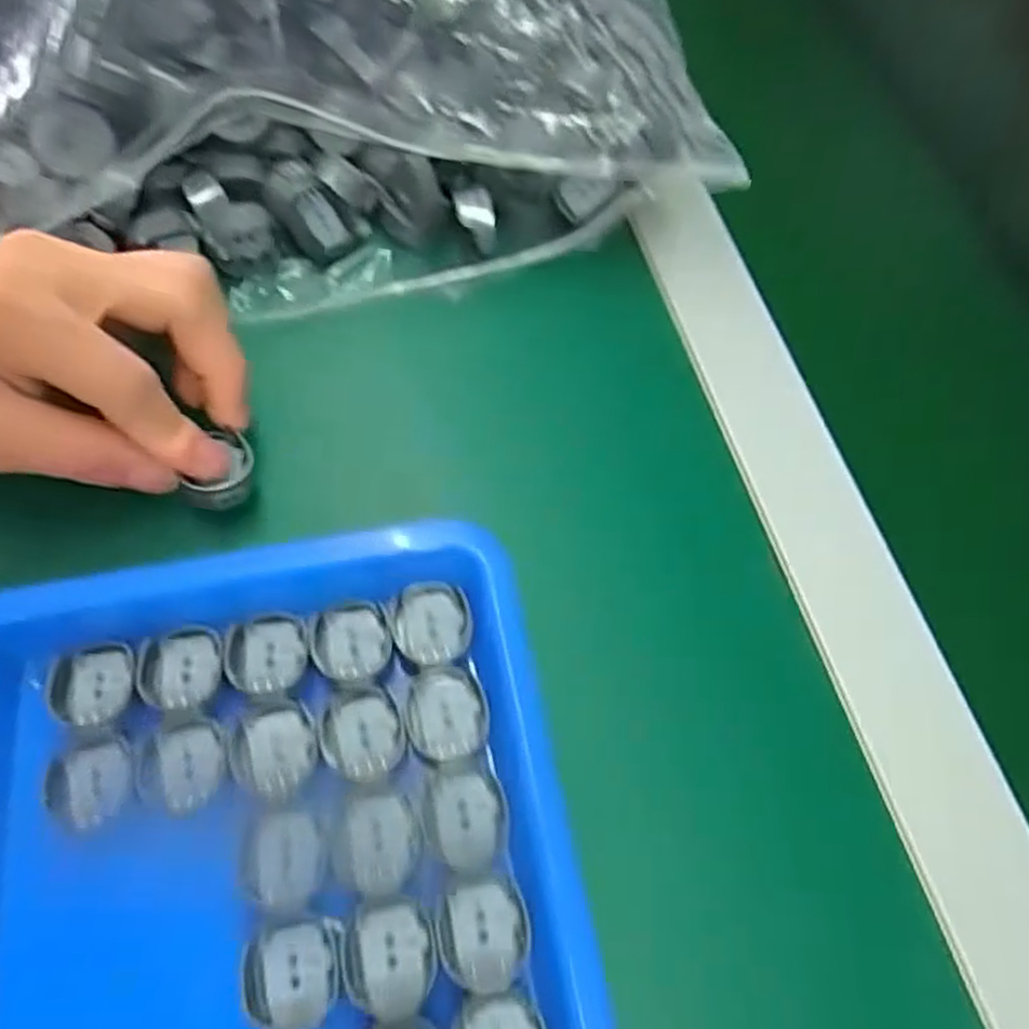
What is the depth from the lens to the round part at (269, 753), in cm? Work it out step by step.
Opposite edges: (277, 706), (278, 801)
Real size parallel to the image plane ~ 2.9 cm
Size in the image = sqrt((278 - 277)**2 + (801 - 706)**2) = 95 px
Focal length ~ 790 px
Distance from the camera = focal length * real size / size in the image = 790 * 2.9 / 95 = 24.1 cm
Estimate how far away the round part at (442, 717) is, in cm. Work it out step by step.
Opposite edges: (447, 669), (447, 764)
Real size parallel to the image plane ~ 2.9 cm
Size in the image = 764 - 669 = 95 px
Distance from the camera = focal length * real size / size in the image = 790 * 2.9 / 95 = 24.1 cm
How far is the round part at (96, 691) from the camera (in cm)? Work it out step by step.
Opposite edges: (48, 688), (133, 687)
Real size parallel to the image plane ~ 2.6 cm
Size in the image = sqrt((133 - 48)**2 + (688 - 687)**2) = 85 px
Distance from the camera = focal length * real size / size in the image = 790 * 2.6 / 85 = 24.2 cm
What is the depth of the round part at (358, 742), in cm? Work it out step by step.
Opposite edges: (364, 690), (364, 784)
Real size parallel to the image plane ~ 2.9 cm
Size in the image = 784 - 690 = 94 px
Distance from the camera = focal length * real size / size in the image = 790 * 2.9 / 94 = 24.4 cm
